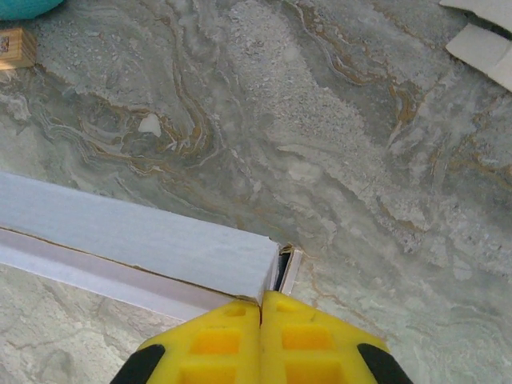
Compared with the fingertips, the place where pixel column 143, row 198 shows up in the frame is higher.
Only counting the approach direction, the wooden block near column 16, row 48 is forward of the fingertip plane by 0.235 m.
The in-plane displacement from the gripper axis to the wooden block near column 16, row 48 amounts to 0.214 m left and 0.070 m up.
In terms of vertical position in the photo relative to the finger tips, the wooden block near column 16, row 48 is further up.
